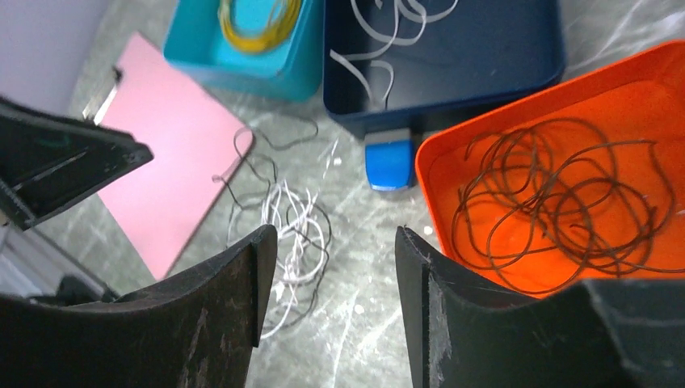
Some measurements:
Which would survive longer if the image were gradually cropped from the right: the yellow coil at pixel (258, 44) or the blue eraser at pixel (388, 153)?
the yellow coil
If I widen the canvas only on the side where the yellow coil at pixel (258, 44) lies relative to the gripper, do I extend the right or left edge?
left
Is the strip of image to the left of the orange tray at pixel (626, 97) wider than the strip to its right?
yes
